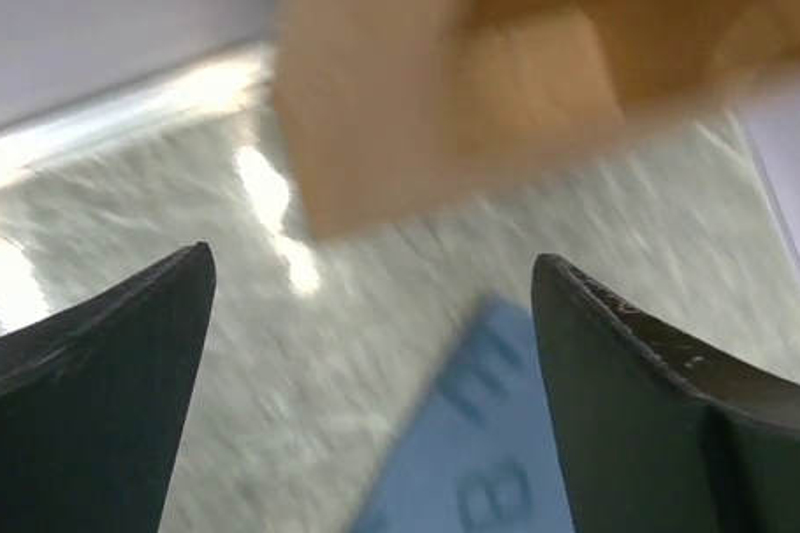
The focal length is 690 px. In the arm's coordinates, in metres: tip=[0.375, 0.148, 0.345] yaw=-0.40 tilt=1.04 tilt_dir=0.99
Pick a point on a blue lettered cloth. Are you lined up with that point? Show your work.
Blue lettered cloth: pixel (465, 511)
Going straight down, the gripper lands at: (253, 271)
Error right in the image ≈ 0.150 m
Error up in the image ≈ -0.166 m
Image right, in the arm's axes = (cos(yaw), sin(yaw)) = (cos(-0.40), sin(-0.40)) = (0.921, -0.389)
Image up, in the arm's axes = (-sin(yaw), cos(yaw)) = (0.389, 0.921)
Move = error right · image right + error up · image up = 0.150 · (0.921, -0.389) + (-0.166) · (0.389, 0.921) = (0.074, -0.211) m
New position = tip + move = (0.375, 0.148) + (0.074, -0.211) = (0.449, -0.063) m
Length of the move = √(0.074² + (-0.211)²) = 0.224 m
Lined up (within 0.02 m)? 0.224 ≥ 0.02, so no
